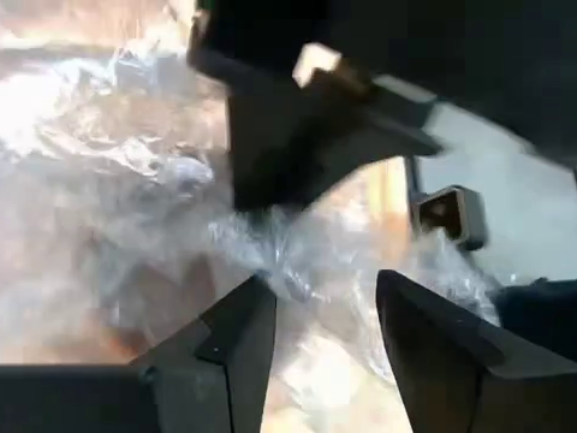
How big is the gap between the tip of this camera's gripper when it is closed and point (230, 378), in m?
0.06

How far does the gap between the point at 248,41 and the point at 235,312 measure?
6.4cm

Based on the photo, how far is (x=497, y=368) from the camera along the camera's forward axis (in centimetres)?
5.6

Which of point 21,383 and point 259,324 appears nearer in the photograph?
point 21,383

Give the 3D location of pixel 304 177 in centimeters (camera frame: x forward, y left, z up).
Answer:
(13.4, -0.6, 1.3)

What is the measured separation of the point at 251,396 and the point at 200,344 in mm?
17

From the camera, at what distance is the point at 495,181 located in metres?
1.67

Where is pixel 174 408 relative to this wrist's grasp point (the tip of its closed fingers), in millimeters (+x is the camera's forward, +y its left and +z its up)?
(-71, 23, 1)

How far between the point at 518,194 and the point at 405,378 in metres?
1.91

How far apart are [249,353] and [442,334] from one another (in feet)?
0.11

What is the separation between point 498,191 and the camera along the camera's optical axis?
64.76 inches

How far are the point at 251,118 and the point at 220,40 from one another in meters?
0.03

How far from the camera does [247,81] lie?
0.10 metres

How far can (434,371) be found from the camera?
0.07 metres

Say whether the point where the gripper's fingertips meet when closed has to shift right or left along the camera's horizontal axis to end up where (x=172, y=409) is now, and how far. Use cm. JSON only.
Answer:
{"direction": "left", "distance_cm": 2.3}

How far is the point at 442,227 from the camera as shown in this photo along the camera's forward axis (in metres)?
0.30

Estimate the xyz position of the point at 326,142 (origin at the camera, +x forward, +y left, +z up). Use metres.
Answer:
(0.123, -0.012, 0.023)

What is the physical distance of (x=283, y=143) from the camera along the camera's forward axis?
0.407 ft

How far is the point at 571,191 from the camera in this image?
1921 mm

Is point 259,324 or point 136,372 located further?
point 259,324

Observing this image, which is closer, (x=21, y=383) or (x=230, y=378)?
(x=21, y=383)

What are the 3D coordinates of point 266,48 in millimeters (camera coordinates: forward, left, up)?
(96, 5, 41)

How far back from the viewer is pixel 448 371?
0.219 feet
